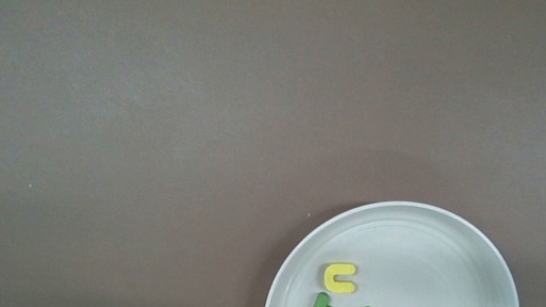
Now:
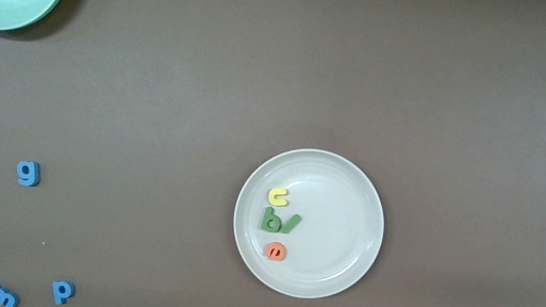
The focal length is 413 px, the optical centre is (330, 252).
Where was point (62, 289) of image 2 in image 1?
out of view
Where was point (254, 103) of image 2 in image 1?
[306, 114]
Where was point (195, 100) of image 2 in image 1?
[198, 102]
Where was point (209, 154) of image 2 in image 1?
[219, 198]
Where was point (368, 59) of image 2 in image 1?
[509, 47]
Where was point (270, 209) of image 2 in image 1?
[325, 297]
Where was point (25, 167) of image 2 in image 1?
out of view
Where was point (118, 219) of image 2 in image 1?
[49, 306]
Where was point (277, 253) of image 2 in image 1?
out of view
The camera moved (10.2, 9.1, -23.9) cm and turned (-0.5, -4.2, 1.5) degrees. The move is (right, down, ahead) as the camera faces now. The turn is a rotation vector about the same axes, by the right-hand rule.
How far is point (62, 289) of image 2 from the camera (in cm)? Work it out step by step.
In image 1: out of view, so can't triangulate
Estimated depth ~ 58.2 cm
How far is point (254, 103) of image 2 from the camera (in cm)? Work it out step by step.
In image 1: (306, 114)
Lens distortion: small
Corrected for the turn = (306, 114) rotated by (0.5, 4.2, -1.5) degrees = (333, 111)
Disparity in x = 333 - 254 = 79 px
Pixels from centre = 333 - 330 = 3 px
Depth = (focal length * move right - pixels from centre * move ahead) / disparity = (413 * 10.2 - 3 * (-23.9)) / 79 = (4212.6 - (-71.7)) / 79 = 4284.3 / 79 = 54.2 cm
